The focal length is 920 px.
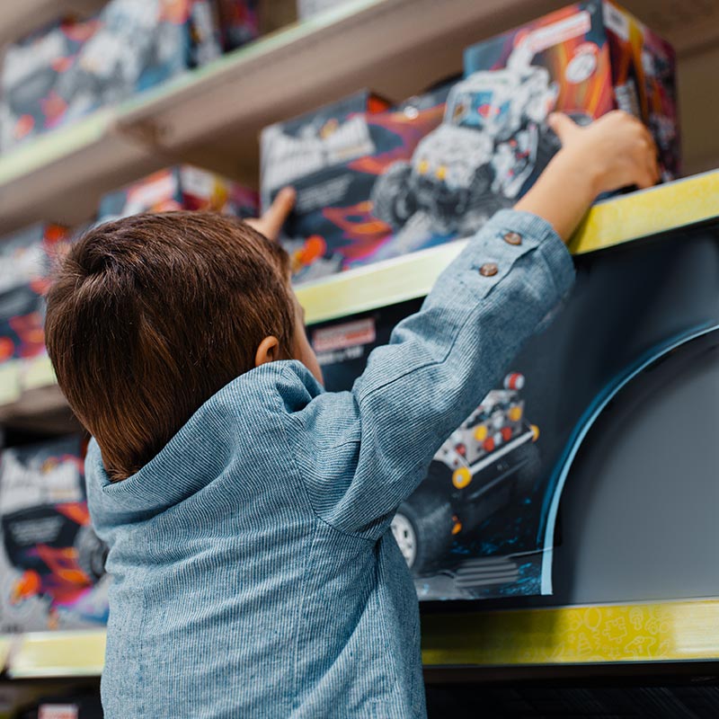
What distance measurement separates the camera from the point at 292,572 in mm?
617

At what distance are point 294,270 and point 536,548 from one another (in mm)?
457

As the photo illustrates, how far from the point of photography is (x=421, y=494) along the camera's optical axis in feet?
2.73

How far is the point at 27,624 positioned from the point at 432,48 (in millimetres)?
908

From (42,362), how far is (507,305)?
0.73 m

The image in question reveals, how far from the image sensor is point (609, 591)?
700mm

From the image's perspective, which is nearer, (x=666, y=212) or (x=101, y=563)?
(x=666, y=212)

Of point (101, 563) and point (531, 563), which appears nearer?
point (531, 563)

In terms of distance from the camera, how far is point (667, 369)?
711 mm

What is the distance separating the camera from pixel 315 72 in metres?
1.21

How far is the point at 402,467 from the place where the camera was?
24.9 inches

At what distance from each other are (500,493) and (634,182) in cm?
29

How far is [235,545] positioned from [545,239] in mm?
331

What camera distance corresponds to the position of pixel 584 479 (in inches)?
28.9

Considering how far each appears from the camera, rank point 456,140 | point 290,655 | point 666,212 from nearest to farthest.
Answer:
point 290,655 < point 666,212 < point 456,140

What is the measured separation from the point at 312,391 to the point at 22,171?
3.02 feet

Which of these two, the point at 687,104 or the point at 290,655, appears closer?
the point at 290,655

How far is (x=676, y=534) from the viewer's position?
0.68 m

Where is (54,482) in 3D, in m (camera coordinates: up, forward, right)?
(-0.16, 1.21, -0.40)

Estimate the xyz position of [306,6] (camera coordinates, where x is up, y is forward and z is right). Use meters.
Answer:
(0.44, 1.15, -0.07)

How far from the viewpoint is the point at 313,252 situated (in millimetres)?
1045

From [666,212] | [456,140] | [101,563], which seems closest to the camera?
[666,212]

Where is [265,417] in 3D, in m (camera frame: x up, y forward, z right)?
(-0.04, 0.63, -0.06)
